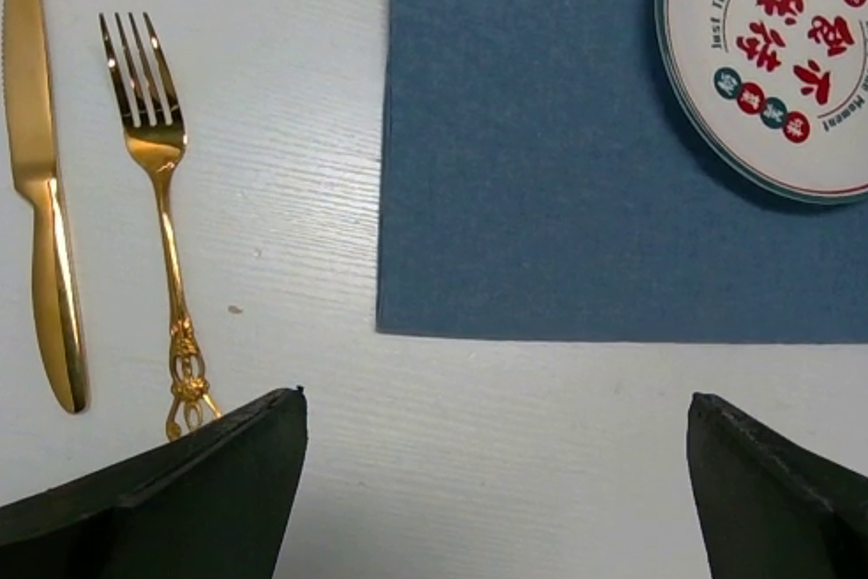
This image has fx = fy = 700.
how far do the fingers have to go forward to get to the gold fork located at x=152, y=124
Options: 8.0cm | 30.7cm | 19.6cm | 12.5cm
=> 19.6cm
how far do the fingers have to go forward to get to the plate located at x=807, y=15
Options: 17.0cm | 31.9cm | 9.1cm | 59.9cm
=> 31.9cm
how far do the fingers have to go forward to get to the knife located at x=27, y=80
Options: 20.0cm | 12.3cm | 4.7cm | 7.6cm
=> 20.0cm
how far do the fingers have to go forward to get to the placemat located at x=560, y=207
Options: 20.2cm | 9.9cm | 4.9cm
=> 20.2cm
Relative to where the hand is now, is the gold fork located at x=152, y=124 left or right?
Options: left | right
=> left
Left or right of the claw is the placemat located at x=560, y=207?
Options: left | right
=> right
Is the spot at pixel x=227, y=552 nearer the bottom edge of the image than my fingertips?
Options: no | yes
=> yes
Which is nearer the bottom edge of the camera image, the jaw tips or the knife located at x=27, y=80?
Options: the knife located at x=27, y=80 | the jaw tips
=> the jaw tips
